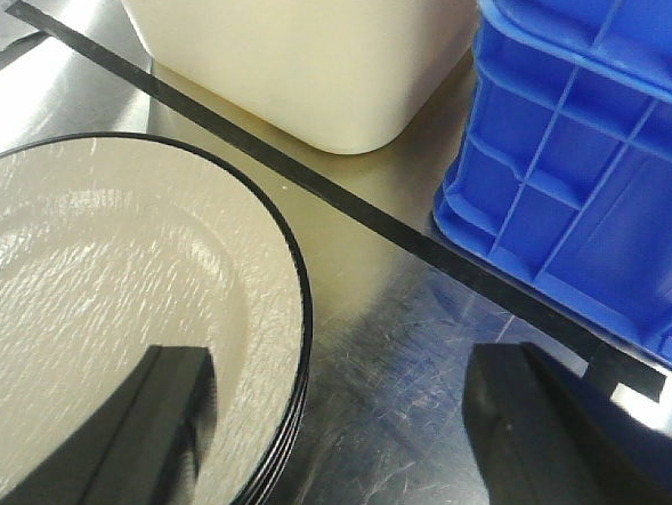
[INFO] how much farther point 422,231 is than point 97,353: 8cm
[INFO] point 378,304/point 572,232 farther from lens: point 378,304
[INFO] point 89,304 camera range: 30cm
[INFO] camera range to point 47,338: 29cm
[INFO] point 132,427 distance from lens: 8cm
